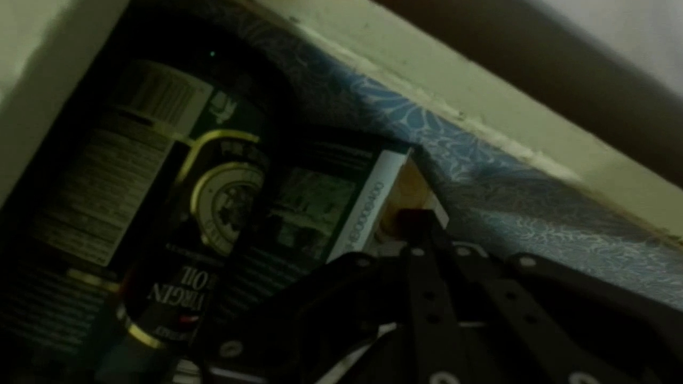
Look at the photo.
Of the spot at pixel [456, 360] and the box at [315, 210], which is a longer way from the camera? box at [315, 210]
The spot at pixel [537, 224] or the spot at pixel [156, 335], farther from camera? spot at pixel [537, 224]
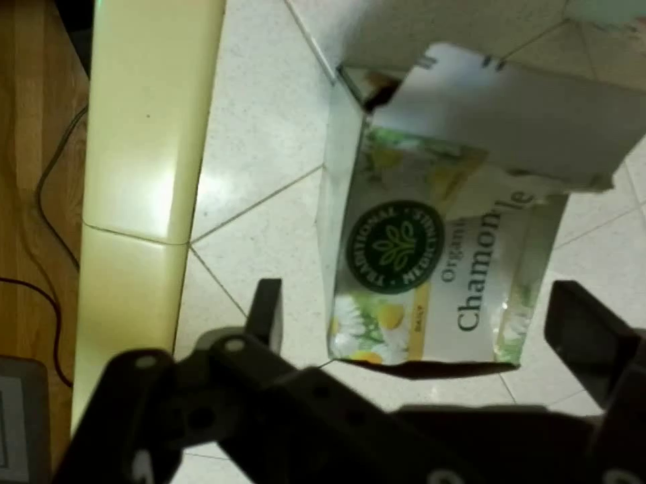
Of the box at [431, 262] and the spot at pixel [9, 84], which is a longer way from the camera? spot at pixel [9, 84]
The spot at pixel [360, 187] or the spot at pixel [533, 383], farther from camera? spot at pixel [533, 383]
